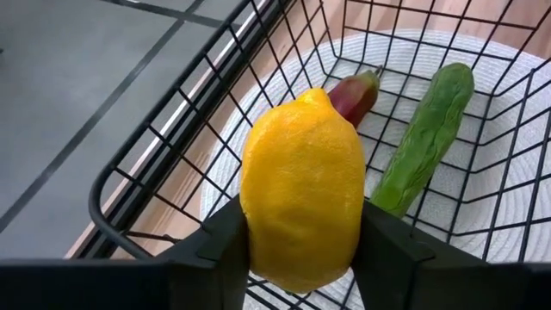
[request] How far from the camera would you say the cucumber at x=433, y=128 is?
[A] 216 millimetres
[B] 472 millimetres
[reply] [A] 216 millimetres
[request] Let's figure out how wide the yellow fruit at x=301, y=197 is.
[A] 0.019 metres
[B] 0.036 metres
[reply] [B] 0.036 metres
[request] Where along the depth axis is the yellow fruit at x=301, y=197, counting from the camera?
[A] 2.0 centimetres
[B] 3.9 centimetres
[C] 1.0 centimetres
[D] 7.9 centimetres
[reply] [D] 7.9 centimetres
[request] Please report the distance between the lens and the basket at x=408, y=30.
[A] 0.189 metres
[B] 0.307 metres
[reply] [B] 0.307 metres
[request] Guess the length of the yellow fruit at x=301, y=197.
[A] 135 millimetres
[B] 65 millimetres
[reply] [B] 65 millimetres
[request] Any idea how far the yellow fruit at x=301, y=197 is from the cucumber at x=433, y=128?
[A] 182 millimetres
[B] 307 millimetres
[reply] [A] 182 millimetres
